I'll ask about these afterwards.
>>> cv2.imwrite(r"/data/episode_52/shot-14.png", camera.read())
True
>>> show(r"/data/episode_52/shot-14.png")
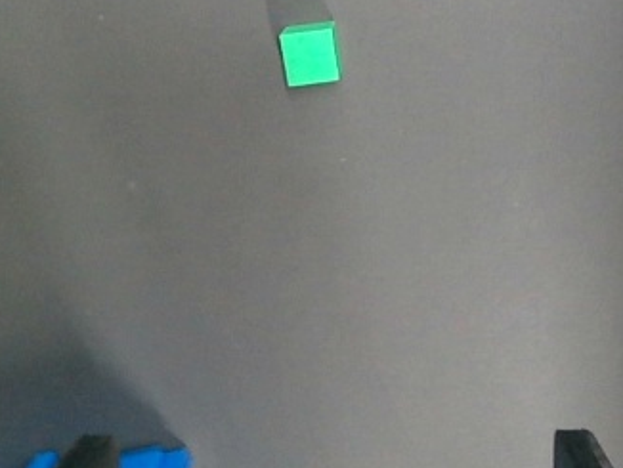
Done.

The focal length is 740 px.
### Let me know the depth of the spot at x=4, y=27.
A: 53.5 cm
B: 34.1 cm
A

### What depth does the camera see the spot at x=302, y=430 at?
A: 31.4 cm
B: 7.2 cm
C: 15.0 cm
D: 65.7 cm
D

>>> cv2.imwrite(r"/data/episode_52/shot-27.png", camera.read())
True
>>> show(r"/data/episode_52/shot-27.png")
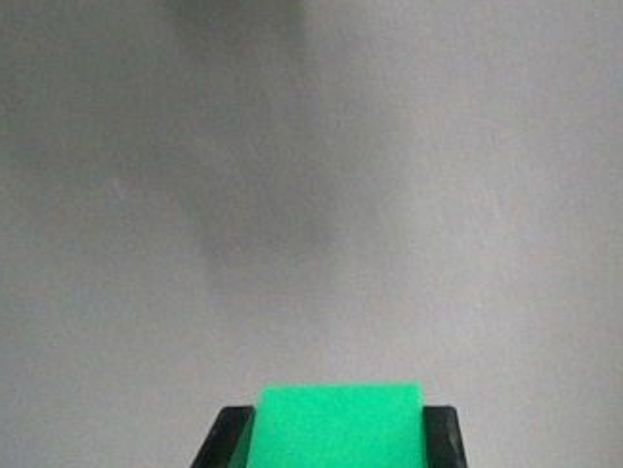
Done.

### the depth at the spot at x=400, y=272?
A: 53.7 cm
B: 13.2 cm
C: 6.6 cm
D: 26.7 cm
D

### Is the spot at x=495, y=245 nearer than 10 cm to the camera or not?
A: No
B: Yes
A

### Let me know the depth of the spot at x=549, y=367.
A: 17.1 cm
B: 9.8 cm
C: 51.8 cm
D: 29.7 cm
D

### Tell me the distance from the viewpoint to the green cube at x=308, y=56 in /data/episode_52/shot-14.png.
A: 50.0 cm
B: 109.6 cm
A

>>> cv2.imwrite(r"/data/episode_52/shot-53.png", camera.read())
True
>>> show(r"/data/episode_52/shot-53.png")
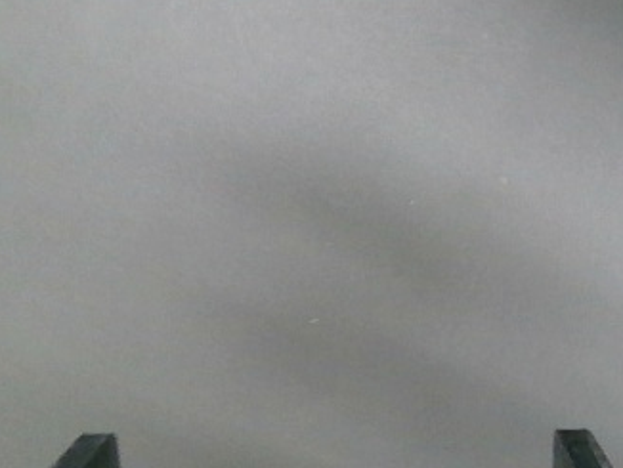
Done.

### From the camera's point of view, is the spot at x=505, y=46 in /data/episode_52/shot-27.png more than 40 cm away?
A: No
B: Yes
A

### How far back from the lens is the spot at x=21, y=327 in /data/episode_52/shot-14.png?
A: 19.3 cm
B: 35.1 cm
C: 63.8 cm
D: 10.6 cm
C

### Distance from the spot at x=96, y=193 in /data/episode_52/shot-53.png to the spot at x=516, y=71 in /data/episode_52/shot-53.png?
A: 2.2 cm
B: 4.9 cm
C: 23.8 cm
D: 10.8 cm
C

